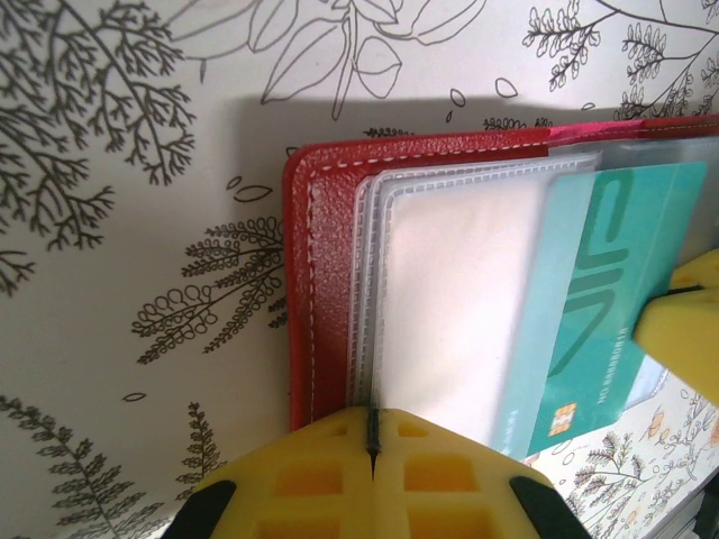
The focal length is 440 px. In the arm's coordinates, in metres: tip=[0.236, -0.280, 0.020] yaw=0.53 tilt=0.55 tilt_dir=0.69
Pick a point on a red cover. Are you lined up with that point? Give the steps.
Red cover: at (322, 173)
Spot straight below the gripper: (353, 410)
Offset right in the image ≈ -0.008 m
Offset up in the image ≈ 0.055 m
Image right, in the arm's axes = (cos(yaw), sin(yaw)) = (cos(0.53), sin(0.53)) = (0.863, 0.506)
Image up, in the arm's axes = (-sin(yaw), cos(yaw)) = (-0.506, 0.863)
Move = offset right · image right + offset up · image up = -0.008 · (0.863, 0.506) + 0.055 · (-0.506, 0.863) = (-0.035, 0.043) m
Target = tip + move = (0.236, -0.280) + (-0.035, 0.043) = (0.201, -0.237) m
Length of the move = √((-0.035)² + 0.043²) = 0.055 m
Lined up (within 0.02 m)? 0.055 ≥ 0.02, so no
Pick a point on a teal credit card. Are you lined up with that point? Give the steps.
Teal credit card: at (640, 210)
Spot straight below the gripper: (353, 410)
Offset right in the image ≈ 0.072 m
Offset up in the image ≈ 0.040 m
Image right, in the arm's axes = (cos(yaw), sin(yaw)) = (cos(0.53), sin(0.53)) = (0.863, 0.506)
Image up, in the arm's axes = (-sin(yaw), cos(yaw)) = (-0.506, 0.863)
Move = offset right · image right + offset up · image up = 0.072 · (0.863, 0.506) + 0.040 · (-0.506, 0.863) = (0.042, 0.071) m
Target = tip + move = (0.236, -0.280) + (0.042, 0.071) = (0.278, -0.209) m
Length of the move = √(0.042² + 0.071²) = 0.082 m
Lined up (within 0.02 m)? 0.082 ≥ 0.02, so no
